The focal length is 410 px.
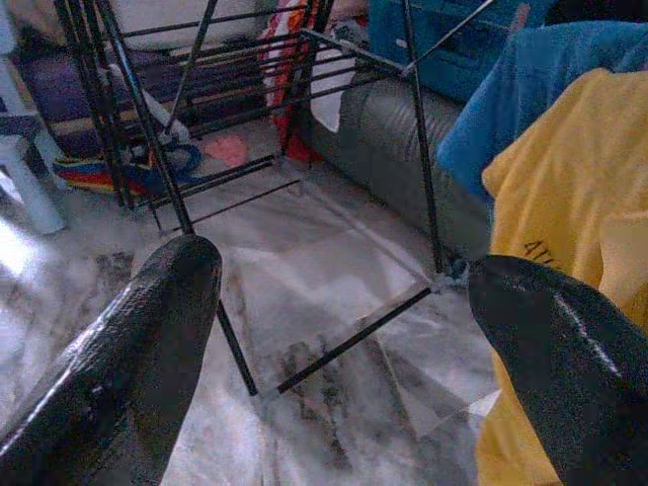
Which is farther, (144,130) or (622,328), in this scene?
(144,130)

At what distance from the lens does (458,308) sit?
0.952 meters

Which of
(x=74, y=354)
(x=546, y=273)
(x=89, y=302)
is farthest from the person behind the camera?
(x=89, y=302)

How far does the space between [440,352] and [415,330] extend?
0.237 feet

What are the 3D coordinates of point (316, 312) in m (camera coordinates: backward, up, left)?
(-0.949, -0.165, 0.022)

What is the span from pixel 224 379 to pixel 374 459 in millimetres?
328

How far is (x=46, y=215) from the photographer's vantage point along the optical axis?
1108 mm

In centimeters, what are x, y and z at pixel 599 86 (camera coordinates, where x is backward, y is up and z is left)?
(-27.5, 10.4, -18.5)

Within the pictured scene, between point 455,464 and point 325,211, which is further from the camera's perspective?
point 325,211

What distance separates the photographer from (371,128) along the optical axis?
1.047m

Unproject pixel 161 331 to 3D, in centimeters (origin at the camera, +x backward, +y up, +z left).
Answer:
(-6.7, -1.5, 2.7)

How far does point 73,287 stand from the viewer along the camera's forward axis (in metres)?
1.014

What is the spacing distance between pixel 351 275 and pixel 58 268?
2.477ft

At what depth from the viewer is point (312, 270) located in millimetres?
1041

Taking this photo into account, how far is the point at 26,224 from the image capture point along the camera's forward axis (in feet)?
3.891

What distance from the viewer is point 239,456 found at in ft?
2.386

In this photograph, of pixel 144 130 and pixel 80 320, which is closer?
pixel 144 130

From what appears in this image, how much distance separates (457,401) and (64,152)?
4.402 ft

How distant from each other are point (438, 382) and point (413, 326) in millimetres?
135

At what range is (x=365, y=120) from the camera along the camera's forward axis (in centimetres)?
105.5

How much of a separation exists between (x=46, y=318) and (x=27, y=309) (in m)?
0.061

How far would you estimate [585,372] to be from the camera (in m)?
0.065

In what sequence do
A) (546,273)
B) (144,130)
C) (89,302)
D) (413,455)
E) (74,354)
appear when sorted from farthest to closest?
(89,302), (413,455), (144,130), (546,273), (74,354)
